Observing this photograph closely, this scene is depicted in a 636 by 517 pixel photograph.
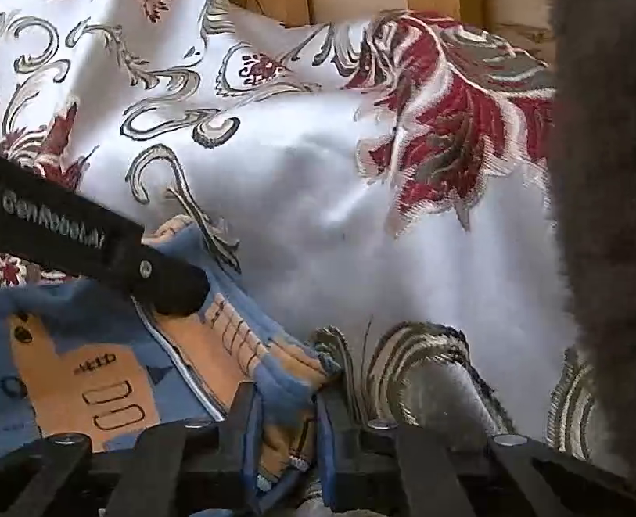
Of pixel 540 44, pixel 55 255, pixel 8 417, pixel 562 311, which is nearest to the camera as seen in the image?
pixel 562 311

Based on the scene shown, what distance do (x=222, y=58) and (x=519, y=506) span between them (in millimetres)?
329

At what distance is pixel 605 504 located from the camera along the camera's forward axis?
0.233 ft

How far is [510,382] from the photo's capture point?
0.115 meters

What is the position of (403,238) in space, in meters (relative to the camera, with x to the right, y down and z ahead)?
(0.020, -0.005, 0.138)

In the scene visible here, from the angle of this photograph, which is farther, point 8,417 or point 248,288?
point 248,288

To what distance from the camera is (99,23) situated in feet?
1.232

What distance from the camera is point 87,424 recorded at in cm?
16.0

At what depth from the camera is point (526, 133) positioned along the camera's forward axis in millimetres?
133

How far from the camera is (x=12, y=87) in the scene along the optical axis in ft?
1.224

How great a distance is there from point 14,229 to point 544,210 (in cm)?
12.1

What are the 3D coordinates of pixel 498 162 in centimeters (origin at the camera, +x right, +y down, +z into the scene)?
(4.2, -2.2, 13.1)

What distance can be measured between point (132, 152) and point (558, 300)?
8.23 inches

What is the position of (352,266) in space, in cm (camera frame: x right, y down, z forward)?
(0.9, 0.2, 15.5)

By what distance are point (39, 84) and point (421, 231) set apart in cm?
33.3

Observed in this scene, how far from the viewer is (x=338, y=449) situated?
0.098 metres

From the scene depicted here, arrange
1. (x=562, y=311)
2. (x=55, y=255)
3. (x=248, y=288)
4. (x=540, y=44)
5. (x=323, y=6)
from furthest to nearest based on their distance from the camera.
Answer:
(x=323, y=6), (x=540, y=44), (x=248, y=288), (x=55, y=255), (x=562, y=311)

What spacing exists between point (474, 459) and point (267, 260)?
116 millimetres

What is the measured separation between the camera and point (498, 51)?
0.154m

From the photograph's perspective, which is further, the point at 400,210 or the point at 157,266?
the point at 157,266

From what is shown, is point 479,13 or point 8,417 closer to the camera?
point 8,417

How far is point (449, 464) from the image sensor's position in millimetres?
82

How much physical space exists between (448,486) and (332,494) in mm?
25
